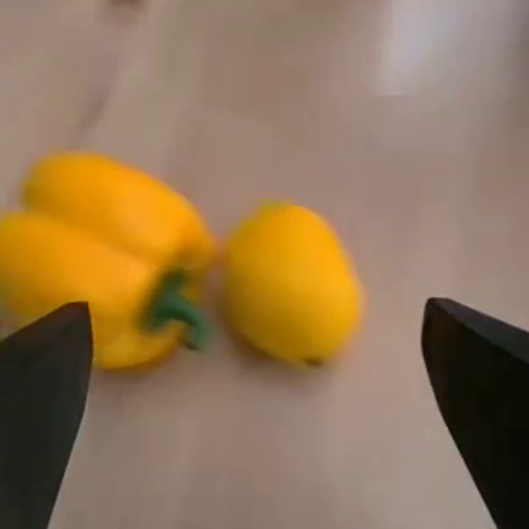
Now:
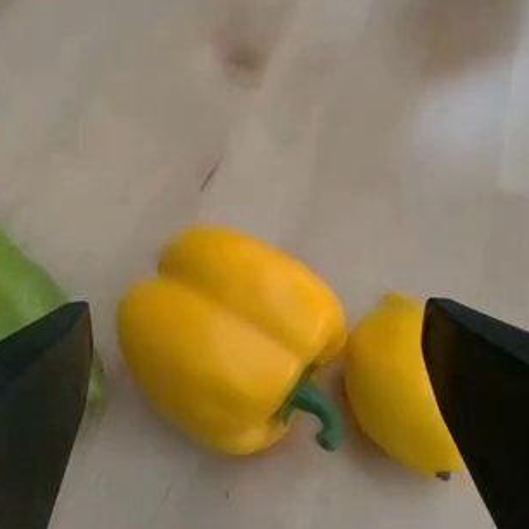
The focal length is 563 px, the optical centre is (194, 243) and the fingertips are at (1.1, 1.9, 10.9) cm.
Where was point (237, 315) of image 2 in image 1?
[91, 235]
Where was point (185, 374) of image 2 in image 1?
[45, 294]
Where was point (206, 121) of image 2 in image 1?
[90, 62]
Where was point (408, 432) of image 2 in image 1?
[271, 323]
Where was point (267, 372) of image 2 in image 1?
[121, 285]
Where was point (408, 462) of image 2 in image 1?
[278, 353]
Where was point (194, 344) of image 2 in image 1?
[50, 267]
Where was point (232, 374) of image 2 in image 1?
[89, 290]
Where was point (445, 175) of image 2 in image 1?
[325, 89]
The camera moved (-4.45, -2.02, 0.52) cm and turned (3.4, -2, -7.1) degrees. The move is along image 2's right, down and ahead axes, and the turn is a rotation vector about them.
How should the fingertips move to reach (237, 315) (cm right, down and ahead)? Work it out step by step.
Same point in image 1: (91, 235)
Lens distortion: small
Corrected for the turn = (91, 235) rotated by (-3.4, 2, 7.1) degrees = (111, 257)
Disparity in x = 111 - 237 = -126 px
Pixels from centre = 111 - 194 = -83 px
Depth = (focal length · move right - pixels from centre · move ahead) / disparity = (563 · (-4.45) - (-83) · 0.52) / (-126) = (-2505.35 - (-43.16)) / (-126) = -2462.19 / (-126) = 19.5 cm
Right of the camera = (x - centre x) · depth / focal length = (237 - 194) · 19.5 / 563 = 1.5 cm
Down from the camera = (y - centre y) · depth / focal length = (315 - 243) · 19.5 / 563 = 2.5 cm
From the fingertips = (right, down, depth) - fingertips = (1.5, 2.5, 19.5) - (1.1, 1.9, 10.9) = (0.4, 0.6, 8.6) cm
Would closing now pinch that exact spot? no
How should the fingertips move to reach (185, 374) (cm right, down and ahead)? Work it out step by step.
Same point in image 1: (45, 294)
Lens distortion: small
Corrected for the turn = (45, 294) rotated by (-3.4, 2, 7.1) degrees = (58, 310)
Disparity in x = 58 - 185 = -127 px
Pixels from centre = 58 - 194 = -136 px
Depth = (focal length · move right - pixels from centre · move ahead) / disparity = (563 · (-4.45) - (-136) · 0.52) / (-127) = (-2505.35 - (-70.72)) / (-127) = -2434.63 / (-127) = 19.2 cm
Right of the camera = (x - centre x) · depth / focal length = (185 - 194) · 19.2 / 563 = -0.3 cm
Down from the camera = (y - centre y) · depth / focal length = (374 - 243) · 19.2 / 563 = 4.5 cm
From the fingertips = (right, down, depth) - fingertips = (-0.3, 4.5, 19.2) - (1.1, 1.9, 10.9) = (-1.4, 2.6, 8.3) cm
Would closing now pinch that exact spot? no
